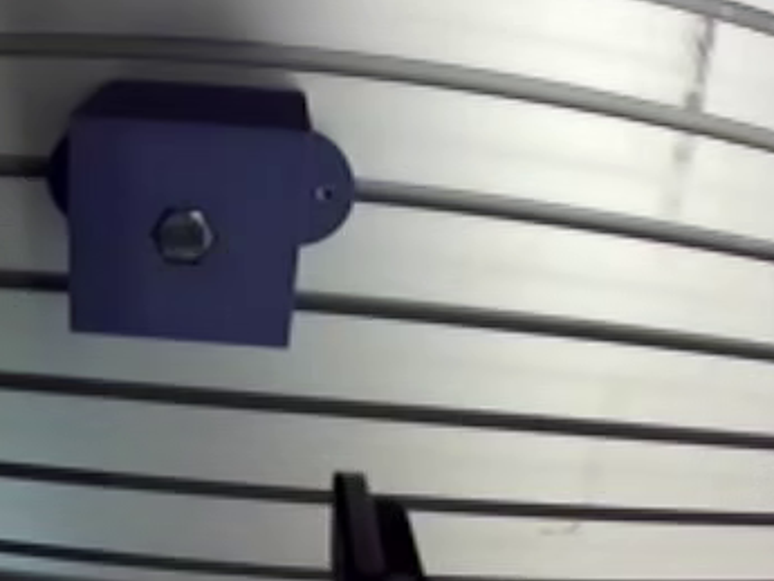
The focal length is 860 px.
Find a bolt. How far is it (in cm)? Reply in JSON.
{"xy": [185, 236], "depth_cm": 26.7}
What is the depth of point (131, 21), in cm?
29.8
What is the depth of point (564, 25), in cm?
29.4
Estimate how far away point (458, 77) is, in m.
0.313
